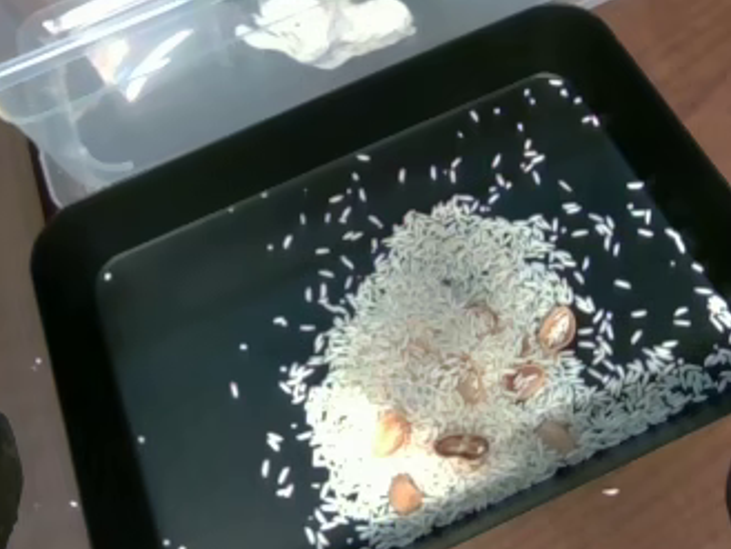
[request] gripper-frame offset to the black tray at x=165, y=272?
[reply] left 92mm / down 89mm / forward 216mm
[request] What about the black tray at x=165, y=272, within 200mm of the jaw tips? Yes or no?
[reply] no
